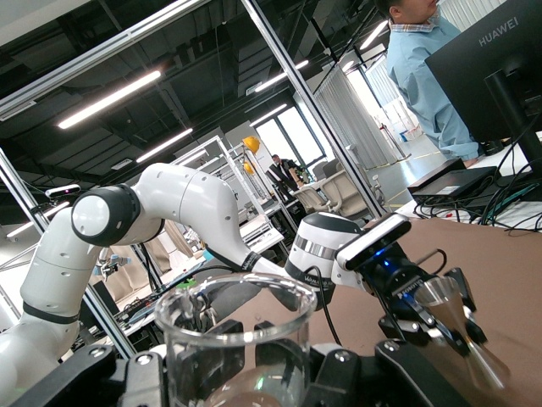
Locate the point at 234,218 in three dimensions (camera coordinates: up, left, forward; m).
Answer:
(-0.023, 0.066, 0.563)

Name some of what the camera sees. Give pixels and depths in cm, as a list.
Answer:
- cup (238, 340): 10.2 cm
- jigger (453, 315): 36.6 cm

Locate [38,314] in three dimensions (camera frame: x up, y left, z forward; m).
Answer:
(-0.206, 0.442, 0.612)

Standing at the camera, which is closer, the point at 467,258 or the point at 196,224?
the point at 196,224

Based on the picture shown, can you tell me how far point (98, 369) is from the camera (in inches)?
4.20

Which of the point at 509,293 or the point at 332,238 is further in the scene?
the point at 509,293

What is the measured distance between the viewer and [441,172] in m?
1.297

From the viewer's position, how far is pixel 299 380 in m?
0.110

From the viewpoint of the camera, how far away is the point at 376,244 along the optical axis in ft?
1.399

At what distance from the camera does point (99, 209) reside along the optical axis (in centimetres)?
50.3

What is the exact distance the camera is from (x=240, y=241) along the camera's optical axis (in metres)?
0.572

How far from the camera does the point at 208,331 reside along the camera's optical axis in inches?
5.23

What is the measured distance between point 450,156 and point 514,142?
760 millimetres

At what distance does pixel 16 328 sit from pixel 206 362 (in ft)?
2.144

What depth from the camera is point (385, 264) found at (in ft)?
1.407

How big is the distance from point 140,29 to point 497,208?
1351 mm

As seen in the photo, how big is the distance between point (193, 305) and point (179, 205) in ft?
1.402

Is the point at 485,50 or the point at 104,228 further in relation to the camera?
the point at 485,50
